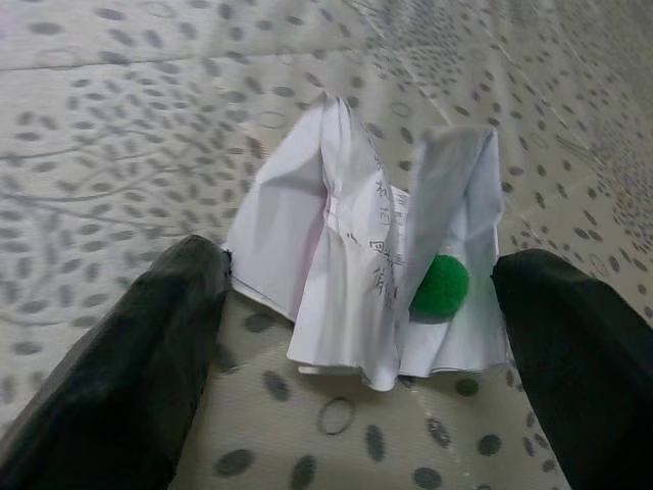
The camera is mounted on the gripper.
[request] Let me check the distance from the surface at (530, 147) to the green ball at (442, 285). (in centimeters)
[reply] 14.2 cm
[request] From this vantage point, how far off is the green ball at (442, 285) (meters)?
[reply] 0.111 m
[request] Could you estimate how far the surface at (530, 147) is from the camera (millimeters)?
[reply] 215 mm
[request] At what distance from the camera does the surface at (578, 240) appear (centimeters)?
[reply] 19.2 cm
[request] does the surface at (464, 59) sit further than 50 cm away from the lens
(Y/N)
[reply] N
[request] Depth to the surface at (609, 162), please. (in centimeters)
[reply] 24.8 cm
